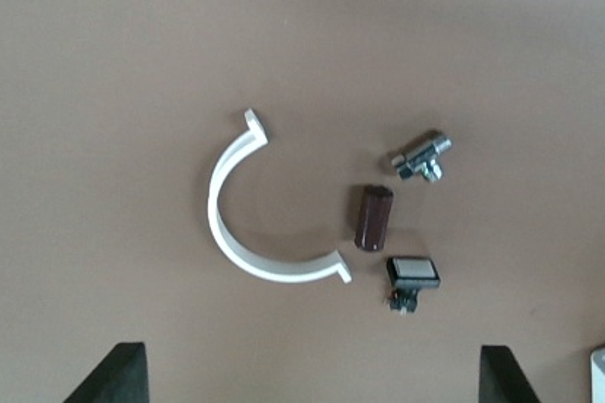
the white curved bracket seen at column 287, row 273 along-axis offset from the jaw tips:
39 cm
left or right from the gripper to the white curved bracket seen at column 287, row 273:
left
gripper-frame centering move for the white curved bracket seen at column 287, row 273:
5 cm left and 8 cm down
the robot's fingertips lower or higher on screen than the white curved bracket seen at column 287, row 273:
lower
